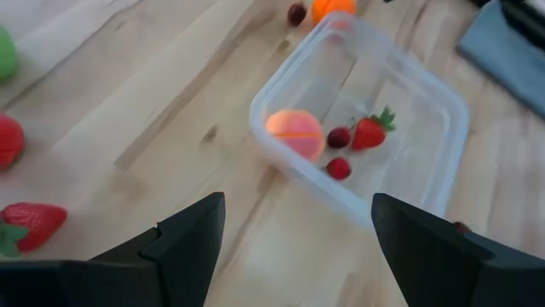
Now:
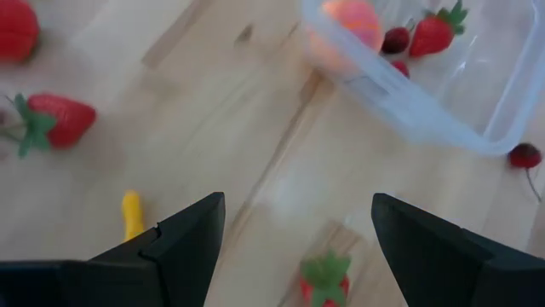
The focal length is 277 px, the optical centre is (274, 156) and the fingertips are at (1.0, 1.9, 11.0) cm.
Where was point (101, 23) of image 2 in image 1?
[81, 131]
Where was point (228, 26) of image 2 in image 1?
[195, 129]
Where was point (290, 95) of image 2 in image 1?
[249, 188]
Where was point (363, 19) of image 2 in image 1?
[304, 129]
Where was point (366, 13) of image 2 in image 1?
[307, 124]
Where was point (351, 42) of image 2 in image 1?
[291, 156]
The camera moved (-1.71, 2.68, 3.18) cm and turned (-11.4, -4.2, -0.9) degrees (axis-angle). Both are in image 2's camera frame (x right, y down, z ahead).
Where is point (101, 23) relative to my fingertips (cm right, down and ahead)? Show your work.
In image 1: (81, 131)
Lens distortion: small
With the camera's turn undone = (81, 131) rotated by (11.4, 4.2, 0.9) degrees = (104, 73)
Parallax in y = 73 − 23 = 50 px
Pixels from centre = 73 − 156 = -83 px
Depth = (focal length × move down − pixels from centre × move ahead) / parallax = (277 × 2.68 − (-83) × 3.18) / 50 = (742.36 − (-263.94)) / 50 = 1006.3 / 50 = 20.1 cm
Right of the camera ≈ -12.7 cm
Down from the camera ≈ -9.8 cm
Offset = (right, down, depth) − fingertips = (-12.7, -9.8, 20.1) − (1.0, 1.9, 11.0) = (-13.7, -11.7, 9.1) cm
Between the fingers? no
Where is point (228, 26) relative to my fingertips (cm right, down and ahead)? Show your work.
In image 1: (195, 129)
Lens distortion: small
With the camera's turn undone = (195, 129) rotated by (11.4, 4.2, 0.9) degrees = (215, 71)
Parallax in y = 71 − 26 = 45 px
Pixels from centre = 71 − 156 = -85 px
Depth = (focal length × move down − pixels from centre × move ahead) / parallax = (277 × 2.68 − (-85) × 3.18) / 45 = (742.36 − (-270.3)) / 45 = 1012.66 / 45 = 22.5 cm
Right of the camera = (x − centre x) × depth / focal length = (228 − 274) × 22.5 / 277 = -3.7 cm
Down from the camera = (y − centre y) × depth / focal length = (26 − 156) × 22.5 / 277 = -10.6 cm
Offset = (right, down, depth) − fingertips = (-3.7, -10.6, 22.5) − (1.0, 1.9, 11.0) = (-4.7, -12.5, 11.5) cm
Between the fingers? no
